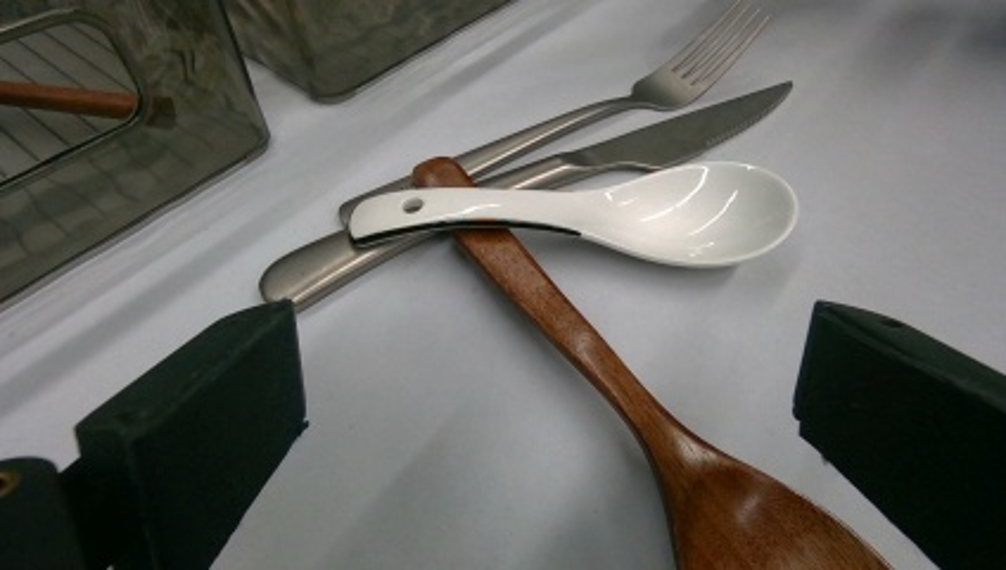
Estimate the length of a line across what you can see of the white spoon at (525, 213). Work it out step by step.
True size ≈ 13.2 cm
Edge pixels: (352, 213), (796, 213)
Apparent size = 796 - 352 = 444 px
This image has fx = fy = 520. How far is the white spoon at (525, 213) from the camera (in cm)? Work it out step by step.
Depth = focal length · true size / apparent size = 520 · 13.2 / 444 = 15.5 cm
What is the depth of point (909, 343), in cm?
6.6
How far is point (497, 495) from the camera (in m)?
0.121
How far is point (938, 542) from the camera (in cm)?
6.1
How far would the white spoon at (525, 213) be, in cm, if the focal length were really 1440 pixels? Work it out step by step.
Depth = focal length · true size / apparent size = 1440 · 13.2 / 444 = 42.8 cm
